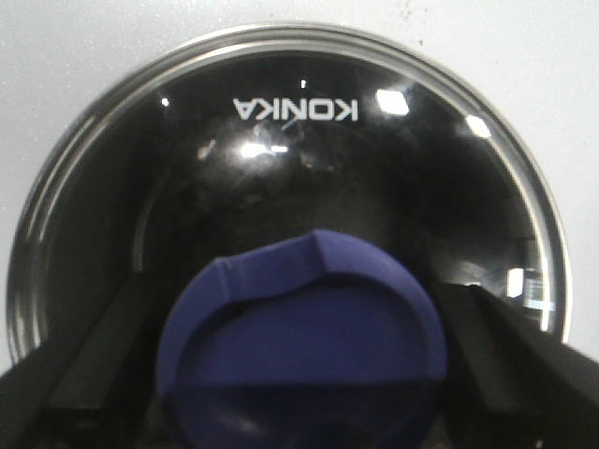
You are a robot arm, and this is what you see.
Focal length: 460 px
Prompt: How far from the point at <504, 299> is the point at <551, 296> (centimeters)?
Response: 1.4 centimeters.

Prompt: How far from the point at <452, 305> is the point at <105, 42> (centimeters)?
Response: 20.2 centimeters.

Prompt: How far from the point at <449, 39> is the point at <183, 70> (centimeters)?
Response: 14.2 centimeters.

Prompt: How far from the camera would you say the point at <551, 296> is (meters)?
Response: 0.153 meters.

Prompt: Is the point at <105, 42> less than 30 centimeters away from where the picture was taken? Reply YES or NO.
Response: YES.

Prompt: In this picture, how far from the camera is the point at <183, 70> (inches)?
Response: 5.9 inches.

